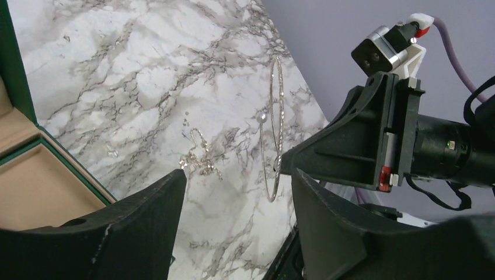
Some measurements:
### Hey, is the box @ (52, 192) within 10 cm of your fingertips right now? Reply YES or NO.
NO

### Hey, is the lid @ (13, 74) within 30 cm of your fingertips right now? Reply YES or NO.
YES

